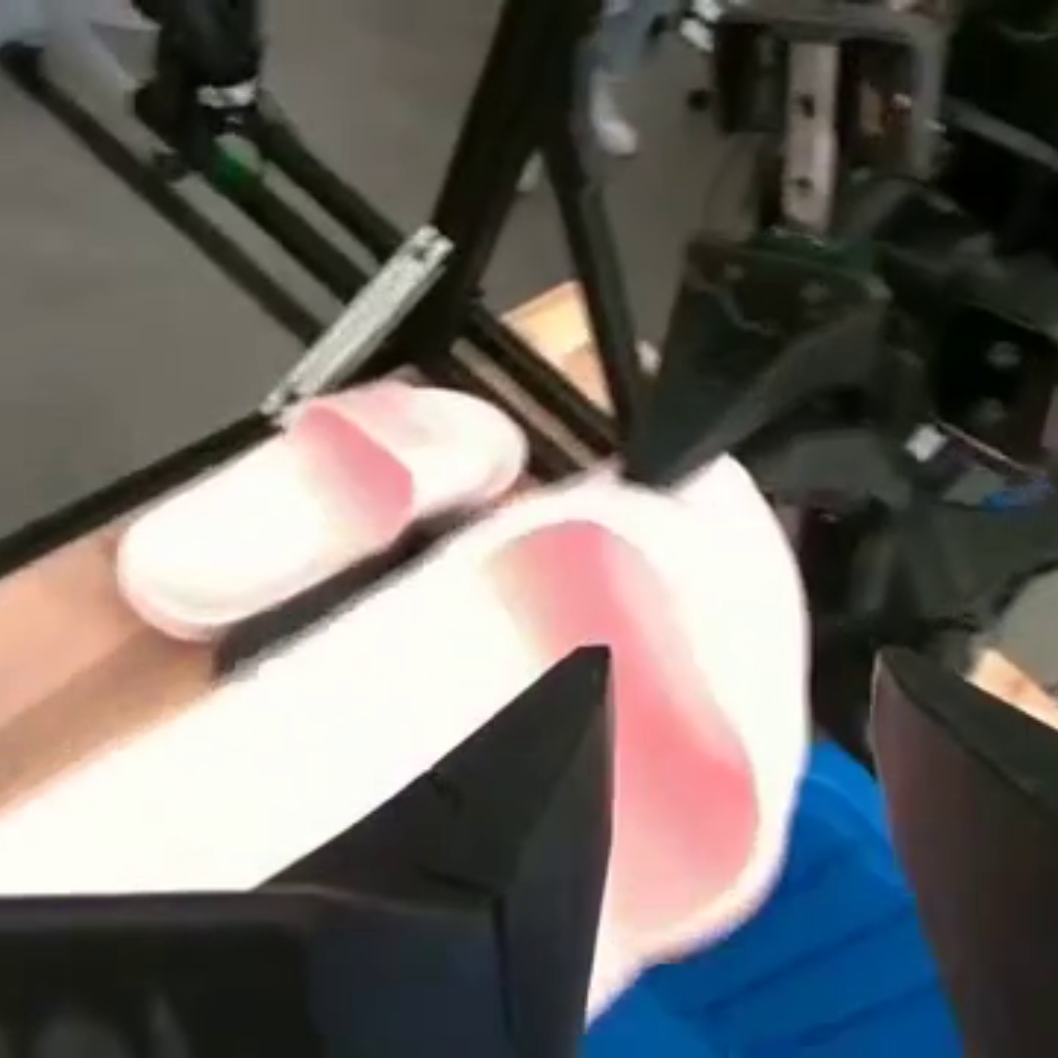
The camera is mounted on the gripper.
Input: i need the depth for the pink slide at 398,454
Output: 54.1 centimeters
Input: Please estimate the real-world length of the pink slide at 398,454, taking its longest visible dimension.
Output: 23.6 centimeters
